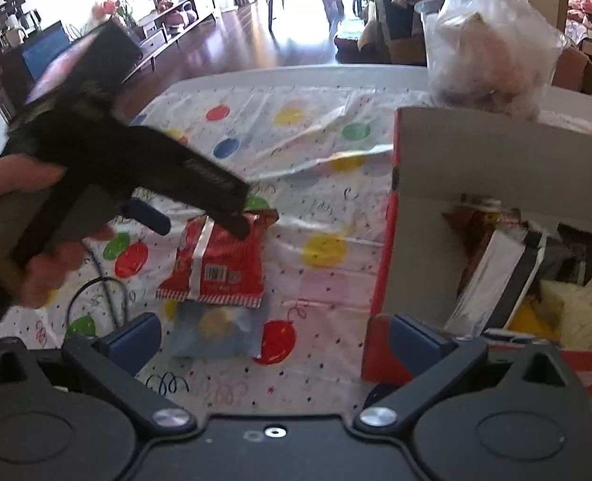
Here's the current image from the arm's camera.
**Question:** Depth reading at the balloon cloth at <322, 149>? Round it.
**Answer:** 0.44m

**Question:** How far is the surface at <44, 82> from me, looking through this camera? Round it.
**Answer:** 0.15m

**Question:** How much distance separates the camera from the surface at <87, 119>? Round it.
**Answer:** 0.14m

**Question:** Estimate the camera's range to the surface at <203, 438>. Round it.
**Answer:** 0.05m

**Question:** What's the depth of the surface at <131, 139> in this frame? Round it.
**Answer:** 0.17m

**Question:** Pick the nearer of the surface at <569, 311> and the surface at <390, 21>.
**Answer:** the surface at <569, 311>

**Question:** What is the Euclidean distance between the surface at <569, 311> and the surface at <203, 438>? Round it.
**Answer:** 0.28m

